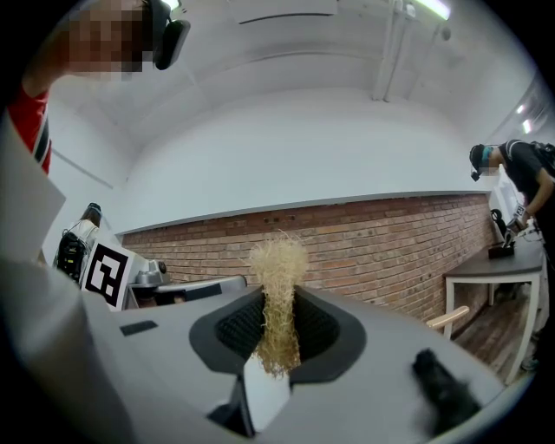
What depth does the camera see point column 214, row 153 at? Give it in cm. 109.5 centimeters
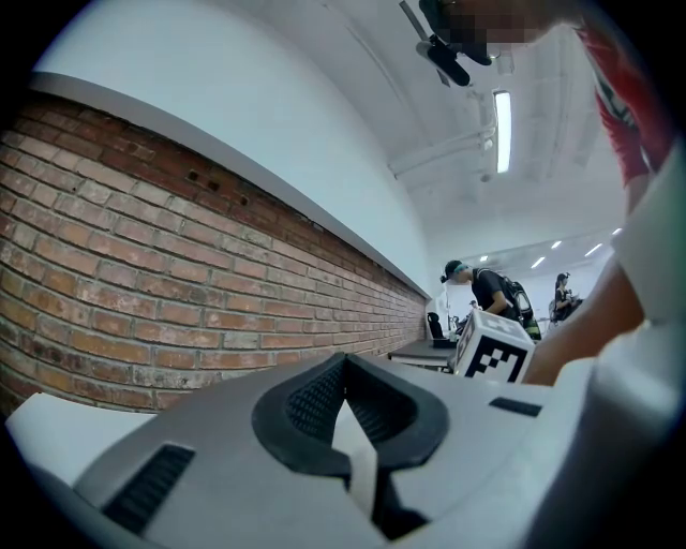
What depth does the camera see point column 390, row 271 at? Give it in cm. 138.0 centimeters
